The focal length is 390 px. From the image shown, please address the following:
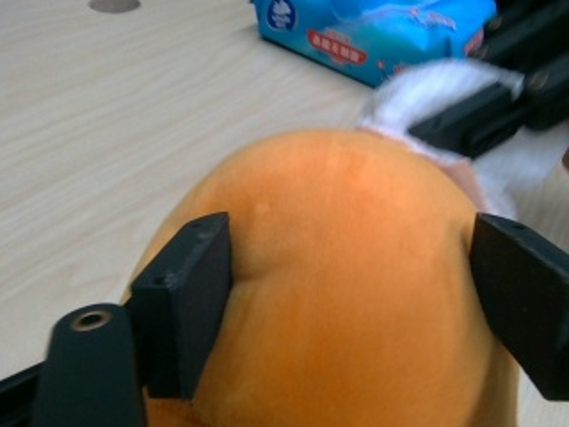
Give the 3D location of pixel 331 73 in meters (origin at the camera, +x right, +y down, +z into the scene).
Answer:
(0.044, -0.127, 0.348)

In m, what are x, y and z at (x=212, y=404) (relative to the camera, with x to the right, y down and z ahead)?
(-0.016, 0.042, 0.087)

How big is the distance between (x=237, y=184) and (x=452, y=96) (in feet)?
0.273

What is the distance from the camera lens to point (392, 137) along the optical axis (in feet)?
0.419

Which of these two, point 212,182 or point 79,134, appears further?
point 79,134

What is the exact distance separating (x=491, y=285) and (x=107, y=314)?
7.7 centimetres

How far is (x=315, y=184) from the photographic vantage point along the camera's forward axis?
93mm

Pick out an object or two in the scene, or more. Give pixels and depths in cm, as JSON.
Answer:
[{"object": "fruit", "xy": [340, 274], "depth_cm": 8.6}]

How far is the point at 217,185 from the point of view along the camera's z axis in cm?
10.4

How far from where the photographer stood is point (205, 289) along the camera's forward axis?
0.256 ft

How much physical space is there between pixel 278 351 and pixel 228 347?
0.039 ft

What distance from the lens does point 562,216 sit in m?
0.243

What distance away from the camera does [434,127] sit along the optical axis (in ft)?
0.417

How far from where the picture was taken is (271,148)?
10.4 centimetres

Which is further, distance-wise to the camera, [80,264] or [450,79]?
[80,264]

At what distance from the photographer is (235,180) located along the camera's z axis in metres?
0.102

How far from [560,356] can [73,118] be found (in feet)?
1.013

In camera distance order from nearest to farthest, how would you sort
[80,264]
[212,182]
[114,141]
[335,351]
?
[335,351]
[212,182]
[80,264]
[114,141]
